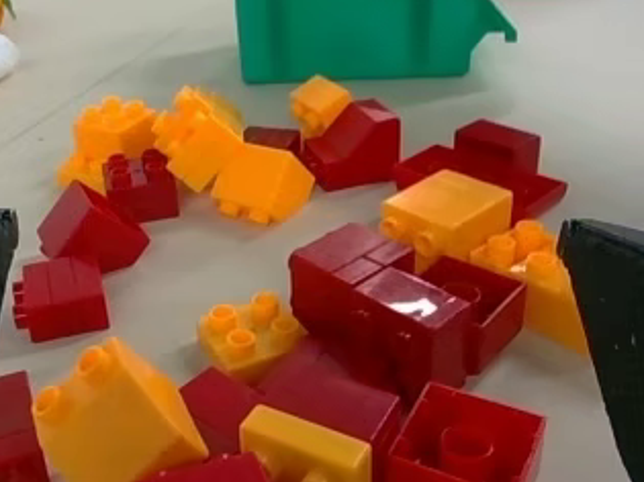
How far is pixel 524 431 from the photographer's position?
21.1 centimetres

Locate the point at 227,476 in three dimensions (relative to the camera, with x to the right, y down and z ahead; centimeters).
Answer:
(-2.1, 5.3, 18.3)

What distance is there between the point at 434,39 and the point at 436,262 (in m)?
0.252

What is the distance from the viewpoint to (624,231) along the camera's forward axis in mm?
98

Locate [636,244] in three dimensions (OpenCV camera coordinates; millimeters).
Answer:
(34, 0, 91)

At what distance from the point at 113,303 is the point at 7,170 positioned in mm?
152

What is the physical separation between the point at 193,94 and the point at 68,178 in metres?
0.076

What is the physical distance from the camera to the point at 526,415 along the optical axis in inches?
8.38

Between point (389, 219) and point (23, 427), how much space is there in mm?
146

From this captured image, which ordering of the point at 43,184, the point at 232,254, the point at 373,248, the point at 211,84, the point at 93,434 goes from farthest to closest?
the point at 211,84
the point at 43,184
the point at 232,254
the point at 373,248
the point at 93,434

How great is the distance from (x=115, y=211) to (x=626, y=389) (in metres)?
0.263

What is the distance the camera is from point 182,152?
0.359 meters

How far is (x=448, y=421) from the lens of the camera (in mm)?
217

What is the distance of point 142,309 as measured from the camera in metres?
0.298

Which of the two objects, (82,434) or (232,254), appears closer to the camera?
(82,434)

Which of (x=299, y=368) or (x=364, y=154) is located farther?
(x=364, y=154)

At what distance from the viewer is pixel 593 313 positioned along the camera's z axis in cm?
10.0

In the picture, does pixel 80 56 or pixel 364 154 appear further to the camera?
pixel 80 56

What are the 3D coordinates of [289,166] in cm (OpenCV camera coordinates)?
(-1.4, -3.2, 34.6)

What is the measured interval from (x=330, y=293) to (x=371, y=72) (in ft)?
0.916

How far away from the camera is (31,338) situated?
279mm

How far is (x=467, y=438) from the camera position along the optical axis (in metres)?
0.211

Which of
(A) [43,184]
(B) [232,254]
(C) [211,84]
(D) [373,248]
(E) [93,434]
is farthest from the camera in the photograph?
(C) [211,84]
